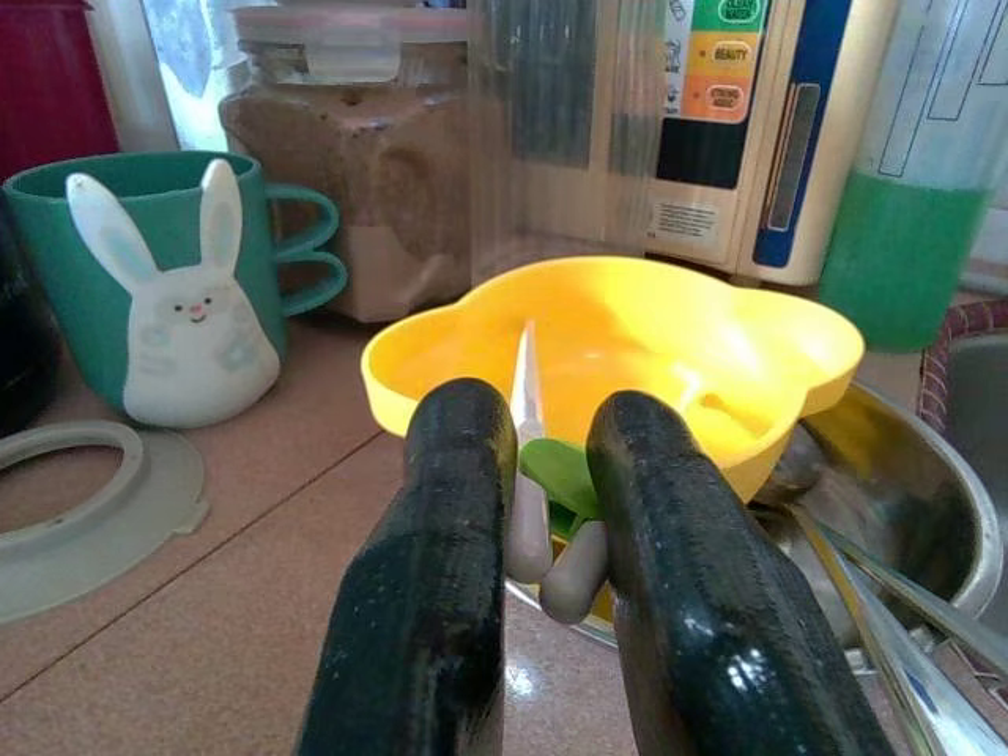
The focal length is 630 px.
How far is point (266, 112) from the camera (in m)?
0.273
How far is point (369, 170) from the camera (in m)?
0.266
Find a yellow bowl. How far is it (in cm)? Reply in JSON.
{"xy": [747, 361], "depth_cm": 22.0}
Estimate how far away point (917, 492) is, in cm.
20.4
